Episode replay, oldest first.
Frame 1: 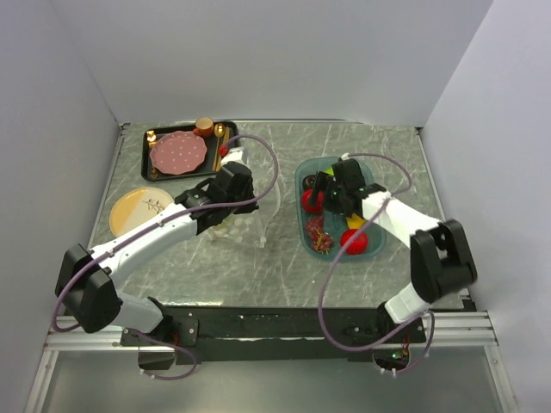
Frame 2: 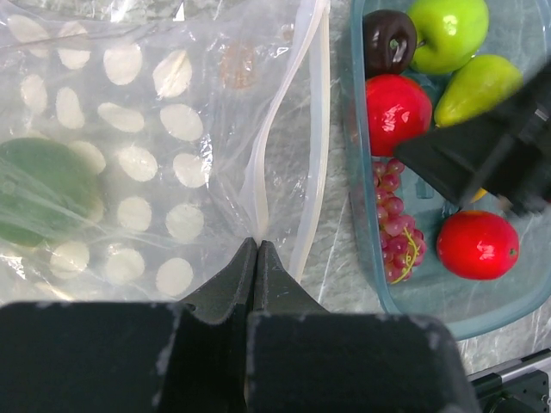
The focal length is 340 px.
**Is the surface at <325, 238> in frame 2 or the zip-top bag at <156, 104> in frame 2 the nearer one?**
the zip-top bag at <156, 104> in frame 2

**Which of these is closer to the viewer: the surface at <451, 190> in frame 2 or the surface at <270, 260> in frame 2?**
the surface at <270, 260> in frame 2

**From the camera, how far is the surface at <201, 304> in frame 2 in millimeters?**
approx. 77 millimetres

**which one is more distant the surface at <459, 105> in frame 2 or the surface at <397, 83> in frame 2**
the surface at <459, 105> in frame 2

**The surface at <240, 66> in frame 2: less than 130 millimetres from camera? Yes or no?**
no

